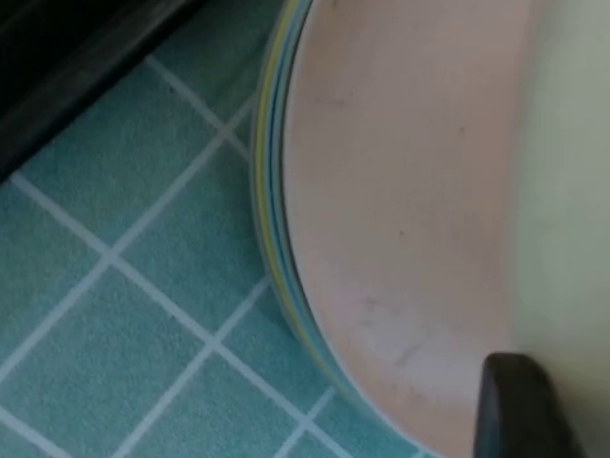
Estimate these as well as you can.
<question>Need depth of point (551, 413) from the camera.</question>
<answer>I'd estimate 94 millimetres.</answer>
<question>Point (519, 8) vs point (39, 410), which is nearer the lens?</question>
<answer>The closer one is point (39, 410).</answer>
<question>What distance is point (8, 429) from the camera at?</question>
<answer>About 217 millimetres from the camera.</answer>
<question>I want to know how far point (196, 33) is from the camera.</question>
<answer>About 238 millimetres from the camera.</answer>
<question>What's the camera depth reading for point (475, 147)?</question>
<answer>It's roughly 269 millimetres from the lens.</answer>
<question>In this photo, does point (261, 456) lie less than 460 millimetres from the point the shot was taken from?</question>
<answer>yes</answer>
